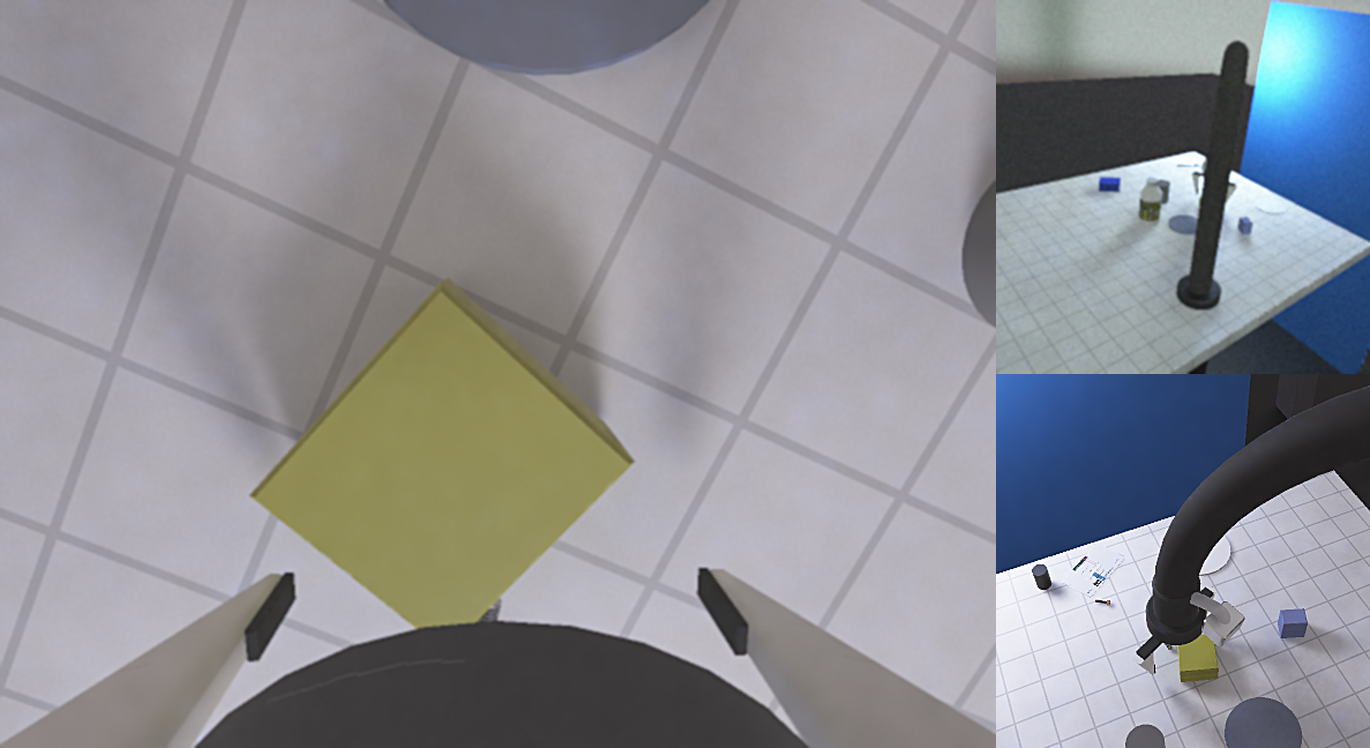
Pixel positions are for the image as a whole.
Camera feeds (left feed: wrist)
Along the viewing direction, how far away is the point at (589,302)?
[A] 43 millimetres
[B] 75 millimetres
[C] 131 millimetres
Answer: C
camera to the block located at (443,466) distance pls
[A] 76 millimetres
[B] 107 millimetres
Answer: B
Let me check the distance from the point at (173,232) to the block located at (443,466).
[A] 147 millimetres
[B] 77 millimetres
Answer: B
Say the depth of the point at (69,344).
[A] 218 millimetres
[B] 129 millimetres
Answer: B
